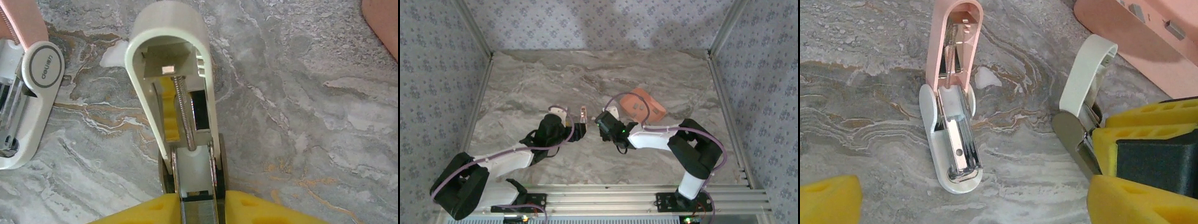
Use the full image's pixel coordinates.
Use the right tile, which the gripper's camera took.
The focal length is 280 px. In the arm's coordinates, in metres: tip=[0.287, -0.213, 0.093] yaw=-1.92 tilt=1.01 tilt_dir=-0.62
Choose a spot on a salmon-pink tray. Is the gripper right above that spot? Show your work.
Salmon-pink tray: pixel (1111, 5)
Where the gripper would land: (919, 210)
Gap right in the image ≈ 0.144 m
Gap up in the image ≈ 0.165 m
Image right, in the arm's axes = (cos(yaw), sin(yaw)) = (cos(-1.92), sin(-1.92)) = (-0.342, -0.940)
Image up, in the arm's axes = (-sin(yaw), cos(yaw)) = (0.940, -0.342)
Move = gap right × image right + gap up × image up = 0.144 × (-0.342, -0.940) + 0.165 × (0.940, -0.342) = (0.106, -0.192) m
New position = tip + move = (0.287, -0.213) + (0.106, -0.192) = (0.393, -0.405) m
Distance to move = √(0.106² + (-0.192)²) = 0.219 m
Lined up (within 0.02 m)? 0.219 ≥ 0.02, so no
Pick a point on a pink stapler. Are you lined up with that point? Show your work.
Pink stapler: pixel (954, 92)
Where the gripper would land: (919, 210)
Gap right in the image ≈ 0.011 m
Gap up in the image ≈ 0.065 m
Image right, in the arm's axes = (cos(yaw), sin(yaw)) = (cos(-1.92), sin(-1.92)) = (-0.342, -0.940)
Image up, in the arm's axes = (-sin(yaw), cos(yaw)) = (0.940, -0.342)
Move = gap right × image right + gap up × image up = 0.011 × (-0.342, -0.940) + 0.065 × (0.940, -0.342) = (0.057, -0.033) m
New position = tip + move = (0.287, -0.213) + (0.057, -0.033) = (0.344, -0.246) m
Distance to move = √(0.057² + (-0.033)²) = 0.066 m
Lined up (within 0.02 m)? 0.066 ≥ 0.02, so no
